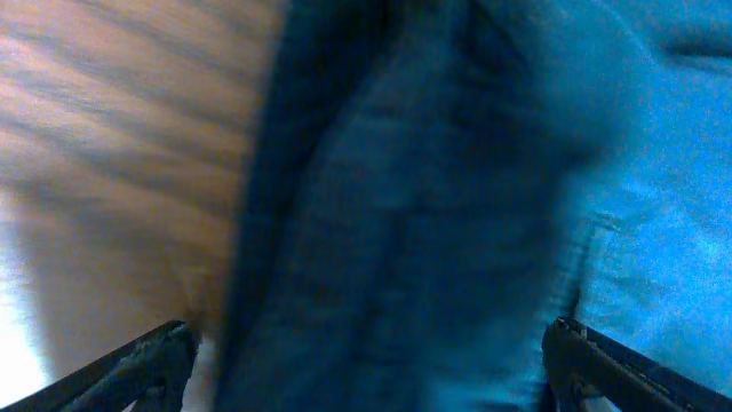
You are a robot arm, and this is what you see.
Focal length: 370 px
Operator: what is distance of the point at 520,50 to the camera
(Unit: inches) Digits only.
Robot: 4.7
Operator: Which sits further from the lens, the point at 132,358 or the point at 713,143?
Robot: point at 713,143
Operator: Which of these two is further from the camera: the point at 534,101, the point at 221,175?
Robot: point at 534,101
